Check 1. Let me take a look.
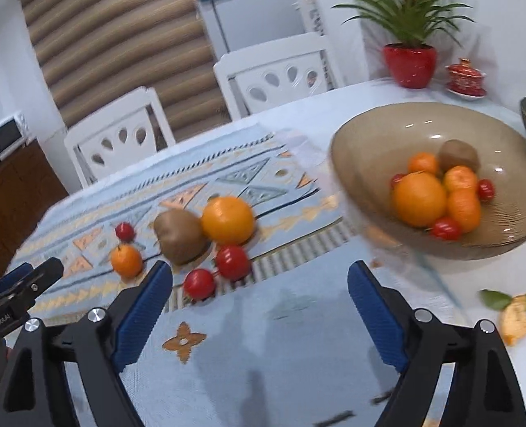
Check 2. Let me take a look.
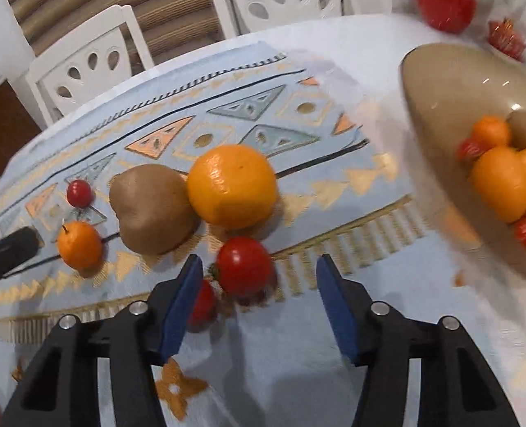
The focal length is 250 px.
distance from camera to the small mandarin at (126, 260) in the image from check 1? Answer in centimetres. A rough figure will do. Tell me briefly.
Maybe 26 cm.

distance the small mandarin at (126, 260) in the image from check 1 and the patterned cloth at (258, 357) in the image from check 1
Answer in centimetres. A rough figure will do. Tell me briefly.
Approximately 19 cm.

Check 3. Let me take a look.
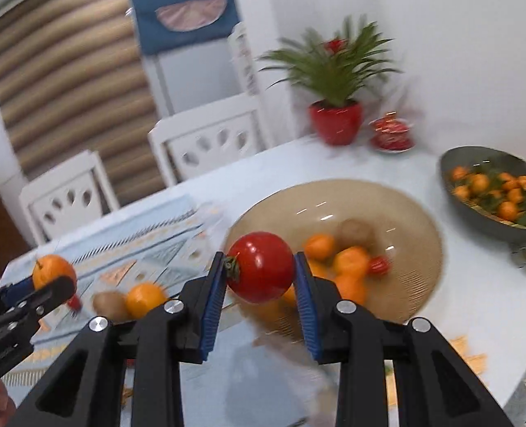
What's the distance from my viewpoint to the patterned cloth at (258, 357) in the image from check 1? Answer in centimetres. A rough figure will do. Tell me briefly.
Looks like 18 cm.

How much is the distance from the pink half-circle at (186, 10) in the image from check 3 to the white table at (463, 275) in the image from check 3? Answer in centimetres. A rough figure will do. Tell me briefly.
Roughly 131 cm in a straight line.

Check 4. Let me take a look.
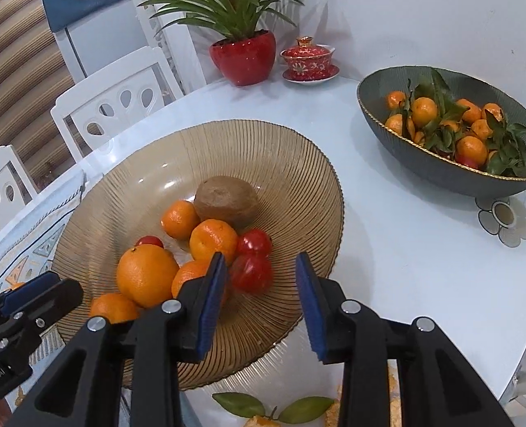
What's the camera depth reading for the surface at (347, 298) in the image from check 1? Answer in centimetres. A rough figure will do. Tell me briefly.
Roughly 19 cm.

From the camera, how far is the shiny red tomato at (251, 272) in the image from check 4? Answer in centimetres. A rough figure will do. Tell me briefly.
Estimated at 19 cm.

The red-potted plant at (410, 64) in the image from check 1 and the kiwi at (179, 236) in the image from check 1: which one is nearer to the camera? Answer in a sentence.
It looks like the kiwi is nearer.

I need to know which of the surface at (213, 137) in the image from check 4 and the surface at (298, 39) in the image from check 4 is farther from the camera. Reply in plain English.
Looks like the surface at (298, 39) in the image from check 4.

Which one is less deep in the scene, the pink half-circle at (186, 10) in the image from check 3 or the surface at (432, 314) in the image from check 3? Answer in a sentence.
The surface at (432, 314) in the image from check 3 is in front.

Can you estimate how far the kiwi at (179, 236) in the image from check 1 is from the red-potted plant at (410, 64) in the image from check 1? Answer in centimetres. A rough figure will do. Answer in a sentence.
It comes to 64 cm.

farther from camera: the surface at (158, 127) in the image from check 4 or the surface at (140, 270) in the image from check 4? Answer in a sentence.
The surface at (158, 127) in the image from check 4 sits farther back.

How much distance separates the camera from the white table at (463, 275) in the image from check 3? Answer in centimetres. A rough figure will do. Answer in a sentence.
The camera is 26 cm from the white table at (463, 275) in the image from check 3.

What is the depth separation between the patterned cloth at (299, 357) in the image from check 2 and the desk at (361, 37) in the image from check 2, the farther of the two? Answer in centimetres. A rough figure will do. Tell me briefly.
Just about 22 cm.

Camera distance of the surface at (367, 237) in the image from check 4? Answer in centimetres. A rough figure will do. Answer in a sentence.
That's 22 cm.

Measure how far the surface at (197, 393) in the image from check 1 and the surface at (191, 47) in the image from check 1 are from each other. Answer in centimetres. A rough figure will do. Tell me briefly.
About 186 cm.

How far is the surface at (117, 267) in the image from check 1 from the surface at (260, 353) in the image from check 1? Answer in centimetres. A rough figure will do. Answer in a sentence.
I'd say 19 cm.

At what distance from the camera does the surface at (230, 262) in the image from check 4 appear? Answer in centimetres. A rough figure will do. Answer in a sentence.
Its depth is about 21 cm.

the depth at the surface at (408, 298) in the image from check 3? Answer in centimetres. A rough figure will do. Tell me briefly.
Maybe 23 cm.

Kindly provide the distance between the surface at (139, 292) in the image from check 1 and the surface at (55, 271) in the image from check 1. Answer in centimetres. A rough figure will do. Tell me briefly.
Around 14 cm.

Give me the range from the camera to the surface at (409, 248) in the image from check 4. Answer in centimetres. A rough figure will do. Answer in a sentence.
It's roughly 20 cm from the lens.

